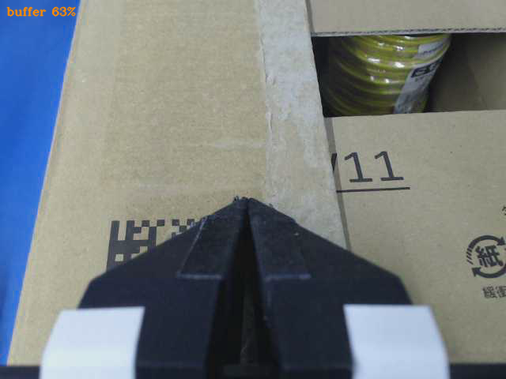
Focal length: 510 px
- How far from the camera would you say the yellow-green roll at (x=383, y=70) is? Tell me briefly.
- It's about 228 mm away.
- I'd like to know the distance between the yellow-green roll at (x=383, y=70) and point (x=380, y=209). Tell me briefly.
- Looks like 99 mm.
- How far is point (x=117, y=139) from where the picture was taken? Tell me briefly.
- Roughly 166 mm.
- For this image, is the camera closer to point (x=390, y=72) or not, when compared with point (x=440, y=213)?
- no
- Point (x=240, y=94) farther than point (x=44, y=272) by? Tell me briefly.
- by 30 mm
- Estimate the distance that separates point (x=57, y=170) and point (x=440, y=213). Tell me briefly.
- Just about 118 mm.
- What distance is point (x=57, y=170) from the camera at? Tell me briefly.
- Depth: 161 mm.
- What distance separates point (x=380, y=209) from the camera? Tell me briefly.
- Its depth is about 152 mm.
